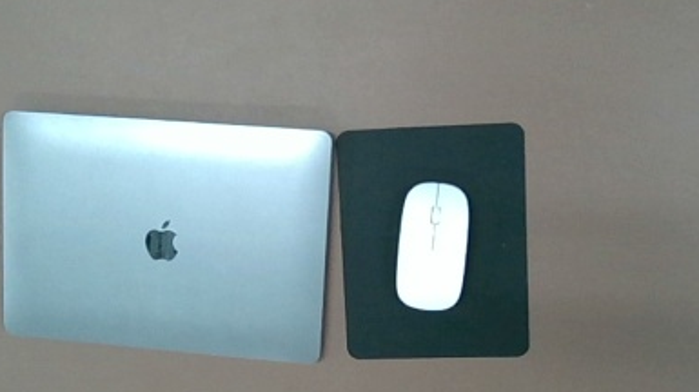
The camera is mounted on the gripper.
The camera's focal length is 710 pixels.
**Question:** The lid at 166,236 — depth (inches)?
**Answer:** 25.3

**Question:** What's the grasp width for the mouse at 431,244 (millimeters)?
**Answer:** 59

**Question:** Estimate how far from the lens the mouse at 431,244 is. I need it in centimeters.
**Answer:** 61.7

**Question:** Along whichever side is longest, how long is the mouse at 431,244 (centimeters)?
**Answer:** 11.3

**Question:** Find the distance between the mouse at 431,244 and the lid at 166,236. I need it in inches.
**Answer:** 9.5

